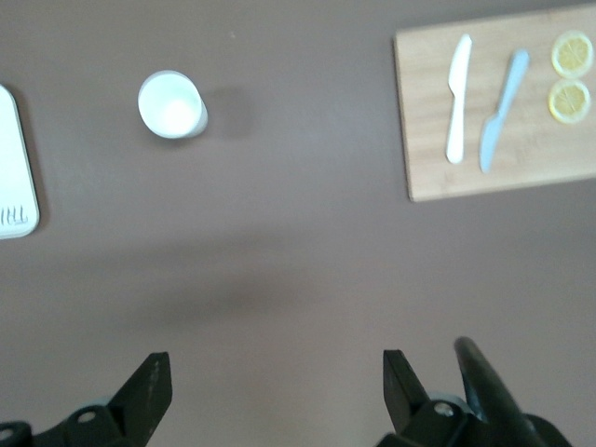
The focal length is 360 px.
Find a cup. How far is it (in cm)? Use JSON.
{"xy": [170, 105], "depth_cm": 47.3}
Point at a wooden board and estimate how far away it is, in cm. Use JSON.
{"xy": [430, 121], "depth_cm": 51.6}
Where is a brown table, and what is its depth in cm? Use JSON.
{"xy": [278, 261], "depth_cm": 54.9}
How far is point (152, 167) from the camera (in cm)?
52.8
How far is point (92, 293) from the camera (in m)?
0.551
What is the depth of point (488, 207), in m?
0.544
